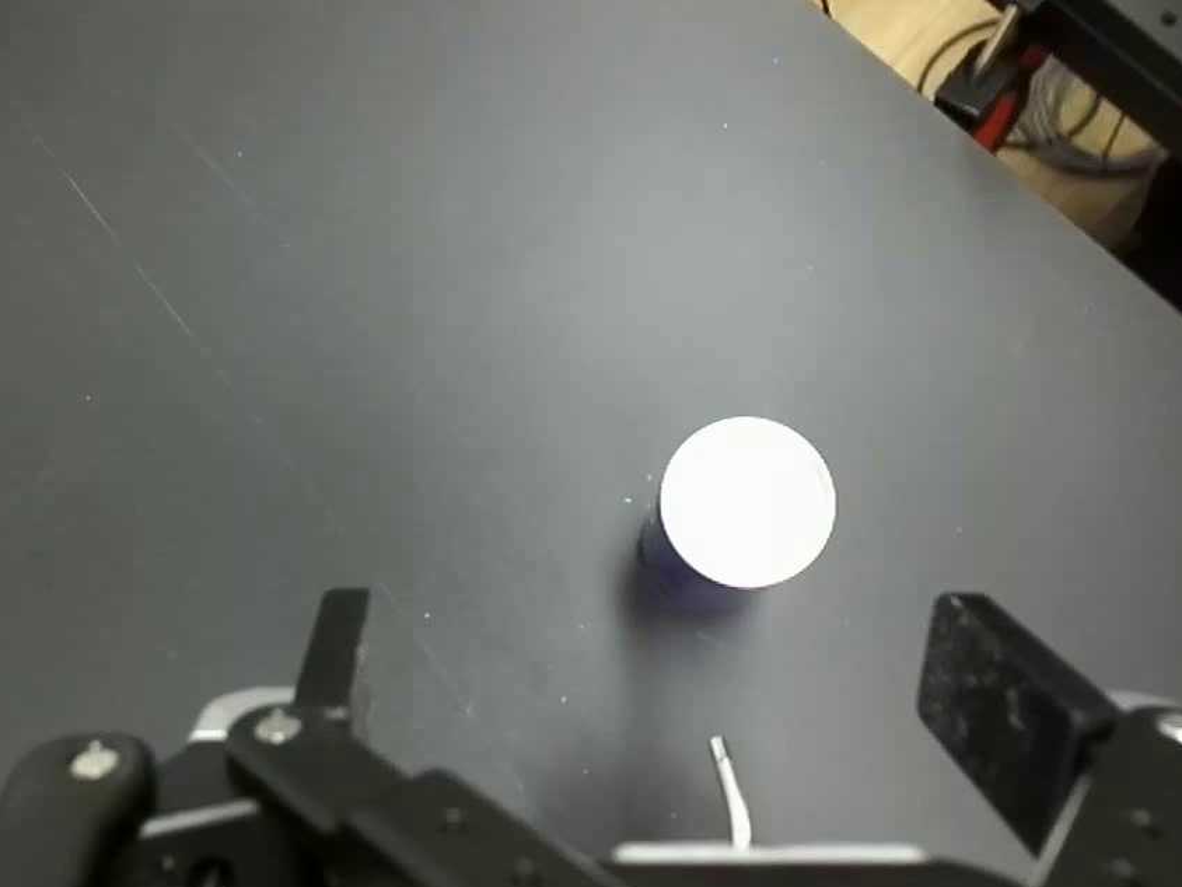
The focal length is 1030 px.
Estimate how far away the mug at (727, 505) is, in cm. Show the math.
Physical span ~ 5.3 cm
Endpoints: (661, 480), (826, 544)
Span in pixels = sqrt((826 - 661)**2 + (544 - 480)**2) = 177 px
Depth = focal length * physical span / span in pixels = 1030 * 5.3 / 177 = 30.8 cm
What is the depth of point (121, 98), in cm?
48.6
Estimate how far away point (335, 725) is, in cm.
11.9
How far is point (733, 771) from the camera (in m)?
0.401
